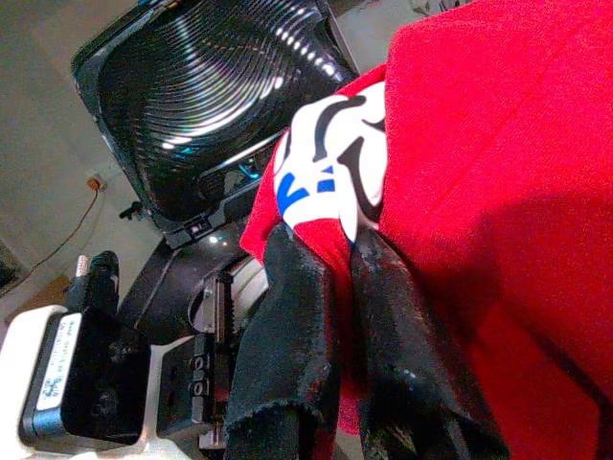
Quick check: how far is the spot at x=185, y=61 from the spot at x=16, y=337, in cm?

63.6 cm

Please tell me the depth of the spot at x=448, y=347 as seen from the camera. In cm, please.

6.1 cm

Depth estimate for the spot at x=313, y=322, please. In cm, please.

6.1 cm

